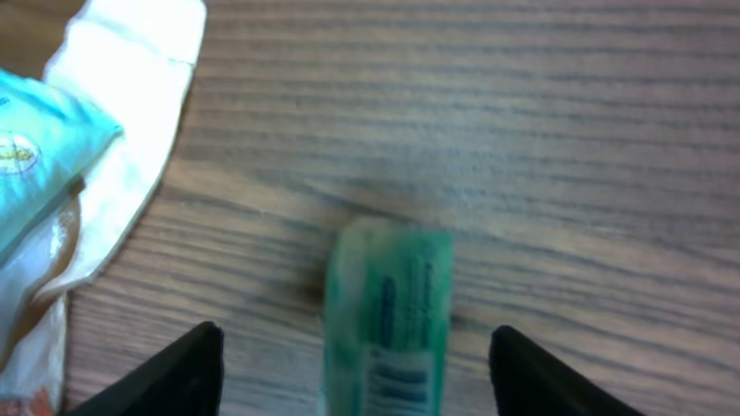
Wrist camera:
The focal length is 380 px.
Q1. Tell me the horizontal and vertical moves to align the end effector with the teal packet seen at (389, 275). I need it in centimeters.
A1. right: 0.5 centimeters, then up: 2.6 centimeters

